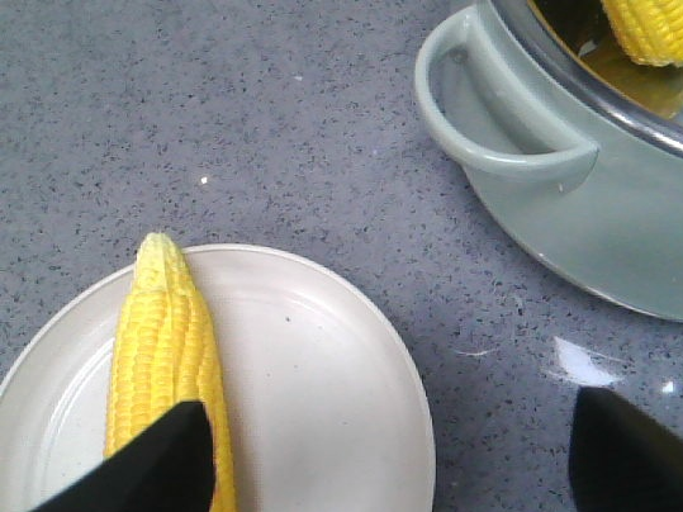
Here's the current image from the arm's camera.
Query: You're trying to reach the cream plate. Move left or right?
Result: Left.
Query: You're trying to reach the pot. Move left or right?
Result: Right.
Query: How much does the wrist need to advance for the fingertips to be even with the cream plate?
Result: 5.6 inches.
Query: would 8 inches of forward travel leave the gripper short of the pot
Yes or no?
Result: No.
Query: To aim straight at the pot, how far up or down in the tool frame should the gripper travel?
Result: Up by 0.6 inches.
